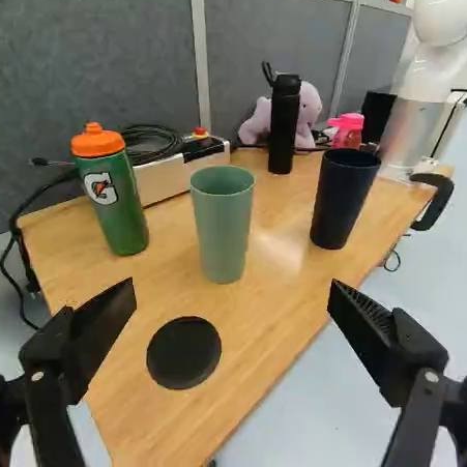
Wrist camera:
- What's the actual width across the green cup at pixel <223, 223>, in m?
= 0.073
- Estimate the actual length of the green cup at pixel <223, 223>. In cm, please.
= 18.1
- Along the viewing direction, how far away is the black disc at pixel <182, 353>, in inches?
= 11.9
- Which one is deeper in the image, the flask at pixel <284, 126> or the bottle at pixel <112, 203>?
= flask
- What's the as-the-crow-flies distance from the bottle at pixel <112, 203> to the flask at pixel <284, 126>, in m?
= 0.477
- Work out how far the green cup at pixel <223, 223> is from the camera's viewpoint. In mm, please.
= 318
